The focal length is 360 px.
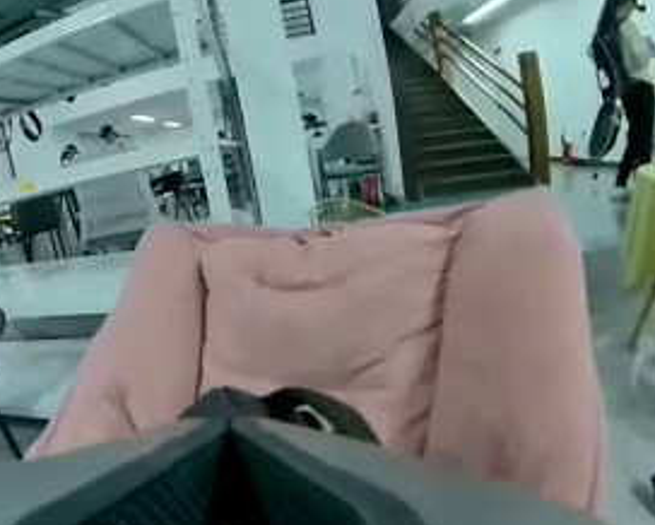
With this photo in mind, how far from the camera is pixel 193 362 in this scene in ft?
1.751

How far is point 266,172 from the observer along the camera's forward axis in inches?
51.24

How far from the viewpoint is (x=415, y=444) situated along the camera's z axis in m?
0.413

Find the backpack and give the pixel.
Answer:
(290, 408)

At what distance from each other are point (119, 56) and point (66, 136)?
6.058 m

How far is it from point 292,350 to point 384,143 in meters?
2.994

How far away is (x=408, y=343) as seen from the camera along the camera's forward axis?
44.6cm

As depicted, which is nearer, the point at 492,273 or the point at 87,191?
the point at 492,273

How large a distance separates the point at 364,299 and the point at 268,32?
1.142m

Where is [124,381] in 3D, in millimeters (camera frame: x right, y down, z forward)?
(-291, 183, 469)

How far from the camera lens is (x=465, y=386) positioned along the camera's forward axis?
37.4cm

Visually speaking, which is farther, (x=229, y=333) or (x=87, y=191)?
(x=87, y=191)

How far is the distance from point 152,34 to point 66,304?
3.133ft

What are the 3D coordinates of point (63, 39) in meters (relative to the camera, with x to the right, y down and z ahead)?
(-0.723, -0.644, 0.744)

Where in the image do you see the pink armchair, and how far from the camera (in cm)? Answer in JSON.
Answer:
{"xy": [425, 316], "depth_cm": 44.8}

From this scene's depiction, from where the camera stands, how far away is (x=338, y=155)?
2.654m

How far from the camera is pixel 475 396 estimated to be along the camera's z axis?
35.7 centimetres

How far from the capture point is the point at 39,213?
254.7 cm
